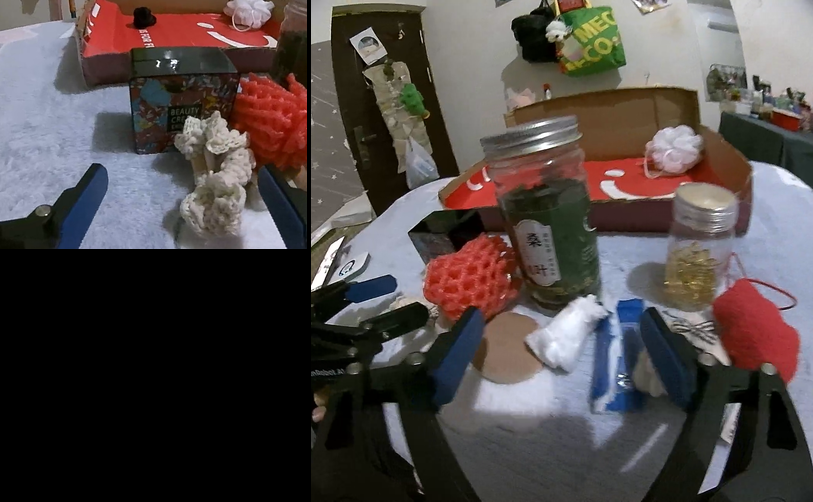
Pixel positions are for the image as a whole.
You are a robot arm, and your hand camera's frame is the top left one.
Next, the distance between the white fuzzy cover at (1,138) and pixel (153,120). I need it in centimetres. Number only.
14.2
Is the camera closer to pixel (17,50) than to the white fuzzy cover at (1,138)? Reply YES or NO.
NO
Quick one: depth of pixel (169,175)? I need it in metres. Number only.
0.148
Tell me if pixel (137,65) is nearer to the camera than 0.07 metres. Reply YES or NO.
NO
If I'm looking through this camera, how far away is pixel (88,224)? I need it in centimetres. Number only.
8.9
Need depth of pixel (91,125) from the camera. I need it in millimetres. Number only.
181
